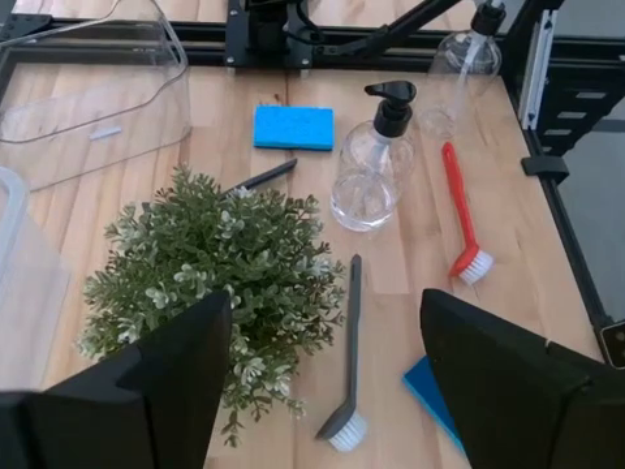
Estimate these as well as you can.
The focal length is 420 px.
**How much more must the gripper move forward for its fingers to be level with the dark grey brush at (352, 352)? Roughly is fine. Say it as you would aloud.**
Twenty-seven centimetres

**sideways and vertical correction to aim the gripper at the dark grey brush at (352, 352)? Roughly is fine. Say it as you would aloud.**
Five centimetres to the right, twenty centimetres down

